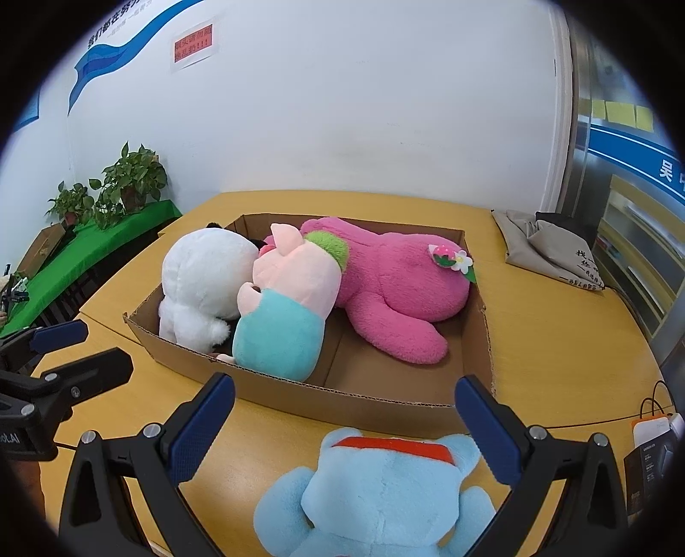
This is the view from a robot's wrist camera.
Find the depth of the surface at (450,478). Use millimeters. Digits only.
146
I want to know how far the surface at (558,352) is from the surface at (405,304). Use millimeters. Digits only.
282
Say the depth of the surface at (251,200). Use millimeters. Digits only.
879
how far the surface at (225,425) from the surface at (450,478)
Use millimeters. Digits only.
240
